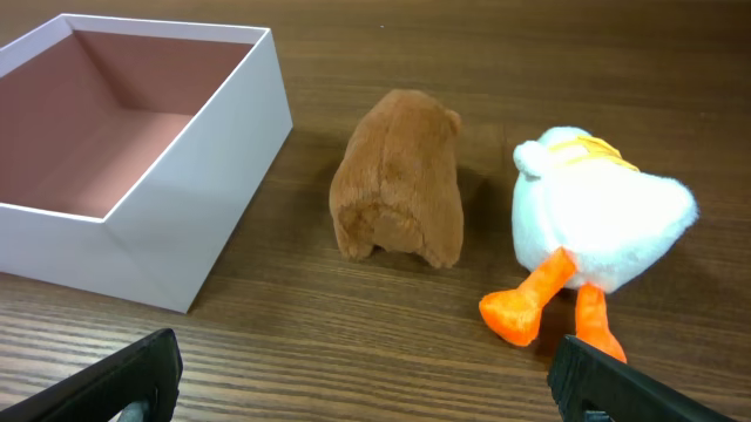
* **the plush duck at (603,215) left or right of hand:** Right
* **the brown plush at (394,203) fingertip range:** 0.118m
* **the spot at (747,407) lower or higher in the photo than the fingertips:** Lower
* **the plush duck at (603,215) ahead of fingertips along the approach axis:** 0.104m
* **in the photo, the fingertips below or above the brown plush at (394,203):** Below
